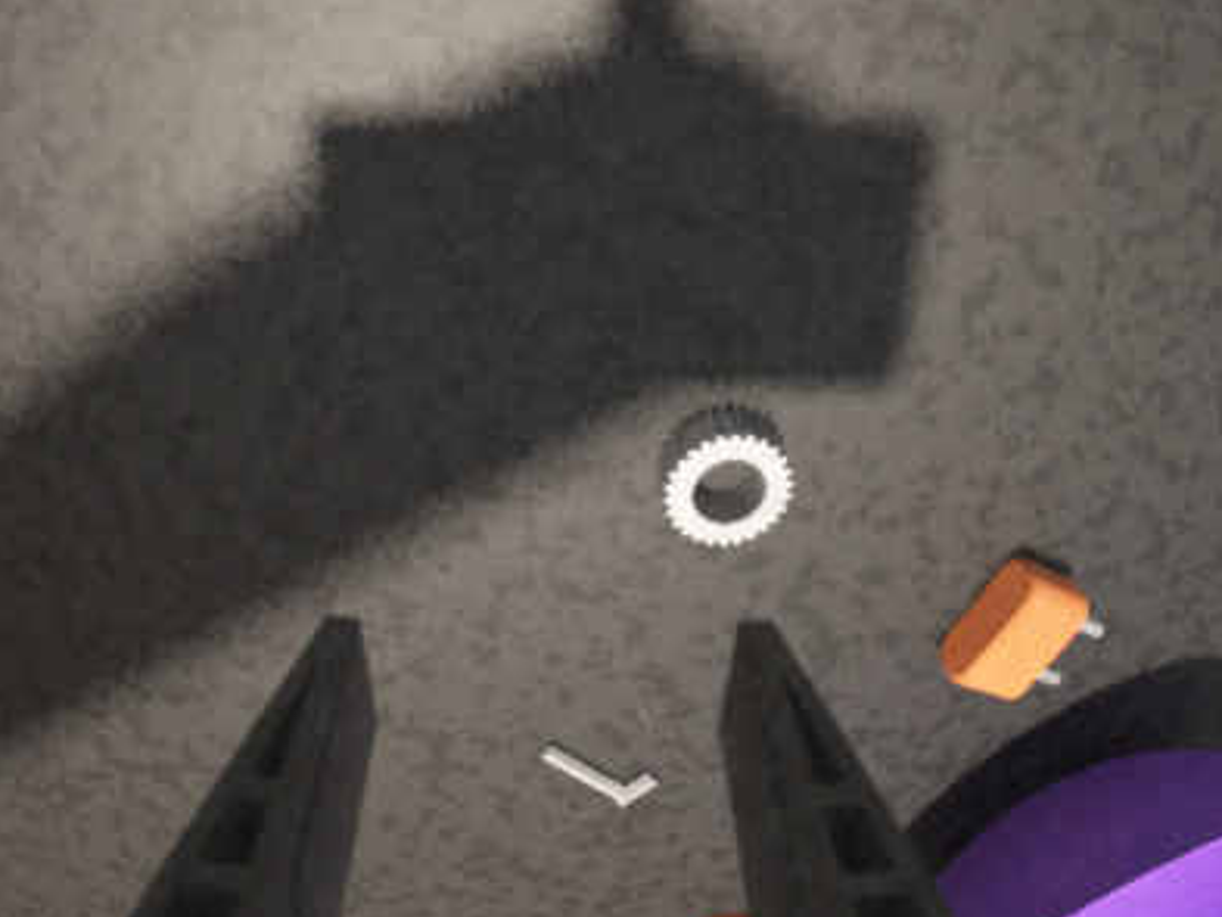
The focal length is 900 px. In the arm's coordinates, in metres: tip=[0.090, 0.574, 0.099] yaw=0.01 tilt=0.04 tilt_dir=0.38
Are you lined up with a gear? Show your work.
Gear: pixel (726, 505)
Where the gripper would land: (532, 344)
Offset right in the picture: about 0.042 m
Offset up in the picture: about -0.036 m
Picture right, in the arm's axes = (cos(yaw), sin(yaw)) = (cos(0.01), sin(0.01)) = (1.000, 0.010)
Picture up, in the arm's axes = (-sin(yaw), cos(yaw)) = (-0.010, 1.000)
Move = offset right * picture right + offset up * picture up = 0.042 * (1.000, 0.010) + (-0.036) * (-0.010, 1.000) = (0.042, -0.036) m
New position = tip + move = (0.090, 0.574) + (0.042, -0.036) = (0.132, 0.538) m
Length of the move = sqrt(0.042^2 + (-0.036)^2) = 0.055 m
Lined up (within 0.02 m)? 0.055 >= 0.02, so no
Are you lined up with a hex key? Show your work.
Hex key: pixel (598, 778)
Where the gripper would land: (532, 344)
Offset right in the picture: about 0.018 m
Offset up in the picture: about -0.130 m
Picture right, in the arm's axes = (cos(yaw), sin(yaw)) = (cos(0.01), sin(0.01)) = (1.000, 0.010)
Picture up, in the arm's axes = (-sin(yaw), cos(yaw)) = (-0.010, 1.000)
Move = offset right * picture right + offset up * picture up = 0.018 * (1.000, 0.010) + (-0.130) * (-0.010, 1.000) = (0.019, -0.130) m
New position = tip + move = (0.090, 0.574) + (0.019, -0.130) = (0.109, 0.444) m
Length of the move = sqrt(0.019^2 + (-0.130)^2) = 0.131 m
Lined up (within 0.02 m)? 0.131 >= 0.02, so no
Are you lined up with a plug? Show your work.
Plug: pixel (1018, 629)
Where the gripper would land: (532, 344)
Offset right in the picture: about 0.120 m
Offset up in the picture: about -0.070 m
Picture right, in the arm's axes = (cos(yaw), sin(yaw)) = (cos(0.01), sin(0.01)) = (1.000, 0.010)
Picture up, in the arm's axes = (-sin(yaw), cos(yaw)) = (-0.010, 1.000)
Move = offset right * picture right + offset up * picture up = 0.120 * (1.000, 0.010) + (-0.070) * (-0.010, 1.000) = (0.121, -0.069) m
New position = tip + move = (0.090, 0.574) + (0.121, -0.069) = (0.211, 0.505) m
Length of the move = sqrt(0.121^2 + (-0.069)^2) = 0.139 m
Lined up (within 0.02 m)? 0.139 >= 0.02, so no
